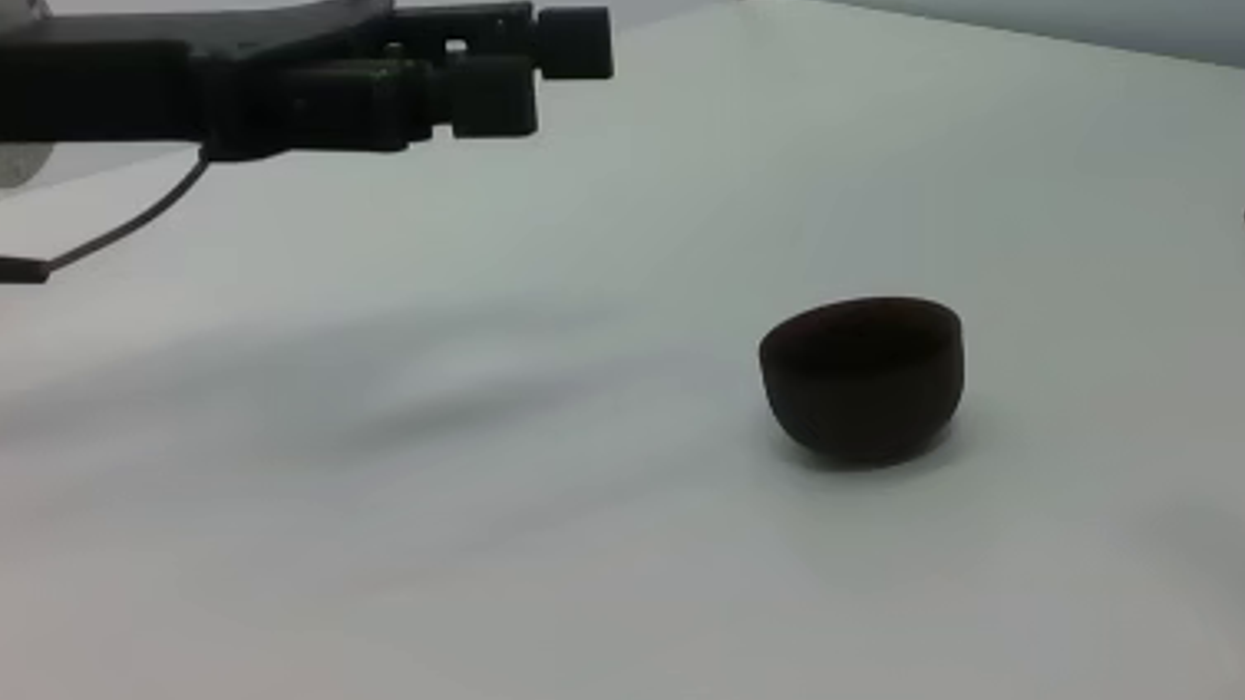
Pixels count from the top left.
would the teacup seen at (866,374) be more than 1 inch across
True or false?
True
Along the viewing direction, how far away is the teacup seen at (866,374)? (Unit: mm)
Roughly 483 millimeters
